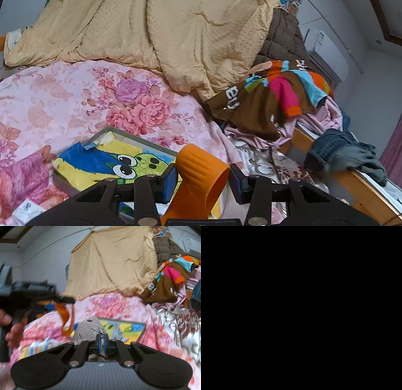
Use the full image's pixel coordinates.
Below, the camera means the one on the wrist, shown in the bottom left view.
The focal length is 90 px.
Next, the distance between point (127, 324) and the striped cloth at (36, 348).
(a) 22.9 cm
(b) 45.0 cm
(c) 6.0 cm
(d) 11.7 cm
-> b
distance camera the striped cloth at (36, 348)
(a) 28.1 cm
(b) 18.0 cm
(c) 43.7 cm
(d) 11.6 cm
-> a
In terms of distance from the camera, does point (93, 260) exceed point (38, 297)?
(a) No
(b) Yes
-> b
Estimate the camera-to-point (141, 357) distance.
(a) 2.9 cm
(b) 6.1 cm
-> b
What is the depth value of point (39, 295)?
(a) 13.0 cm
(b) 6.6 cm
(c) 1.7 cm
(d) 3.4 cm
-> a
